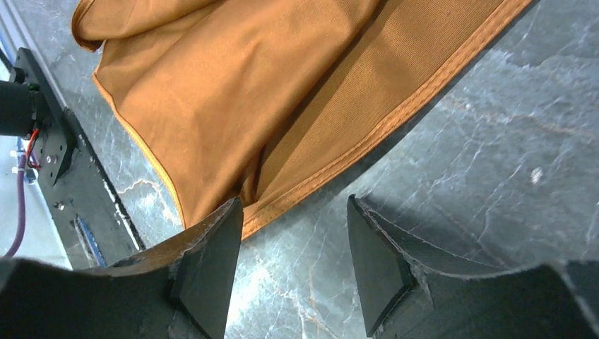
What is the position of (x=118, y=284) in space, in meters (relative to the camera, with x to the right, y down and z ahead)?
(-0.028, 0.018, 0.047)

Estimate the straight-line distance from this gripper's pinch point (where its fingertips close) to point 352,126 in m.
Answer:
0.05

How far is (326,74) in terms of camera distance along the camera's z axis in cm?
15.8

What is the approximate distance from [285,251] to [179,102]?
0.13m

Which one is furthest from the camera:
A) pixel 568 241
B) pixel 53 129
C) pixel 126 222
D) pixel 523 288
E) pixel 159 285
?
pixel 53 129

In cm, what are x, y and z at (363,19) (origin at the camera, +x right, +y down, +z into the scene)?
(3.0, -6.9, 14.0)

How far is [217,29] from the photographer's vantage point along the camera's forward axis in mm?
182

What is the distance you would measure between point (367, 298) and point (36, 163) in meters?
0.43

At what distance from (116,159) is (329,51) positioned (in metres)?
0.24

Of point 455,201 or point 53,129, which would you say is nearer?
point 455,201

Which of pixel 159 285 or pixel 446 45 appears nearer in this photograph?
pixel 159 285

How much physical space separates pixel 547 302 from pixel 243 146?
0.15 metres

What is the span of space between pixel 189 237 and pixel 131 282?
4.4cm

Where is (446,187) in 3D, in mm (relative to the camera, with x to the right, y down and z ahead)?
(64, 7, 130)

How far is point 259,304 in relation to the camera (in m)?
0.19

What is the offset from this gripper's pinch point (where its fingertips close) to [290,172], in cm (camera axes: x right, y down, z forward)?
(-0.2, -1.6, 2.0)

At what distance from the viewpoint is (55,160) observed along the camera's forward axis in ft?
1.10

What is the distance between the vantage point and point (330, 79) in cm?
15.7

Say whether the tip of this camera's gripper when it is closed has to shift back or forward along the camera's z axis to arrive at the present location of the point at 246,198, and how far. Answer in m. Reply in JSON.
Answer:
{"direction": "forward", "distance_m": 0.033}

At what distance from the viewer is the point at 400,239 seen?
3.64 inches

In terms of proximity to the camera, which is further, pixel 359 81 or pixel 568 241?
pixel 359 81

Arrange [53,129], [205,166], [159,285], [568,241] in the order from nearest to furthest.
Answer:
1. [159,285]
2. [568,241]
3. [205,166]
4. [53,129]

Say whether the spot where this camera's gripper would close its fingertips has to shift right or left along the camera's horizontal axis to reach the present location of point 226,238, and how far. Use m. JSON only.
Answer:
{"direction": "left", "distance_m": 0.025}

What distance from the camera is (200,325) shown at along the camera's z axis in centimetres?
8.5

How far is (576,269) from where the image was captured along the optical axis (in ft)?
0.11

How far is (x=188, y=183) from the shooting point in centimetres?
21.6

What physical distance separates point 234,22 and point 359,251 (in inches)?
5.55
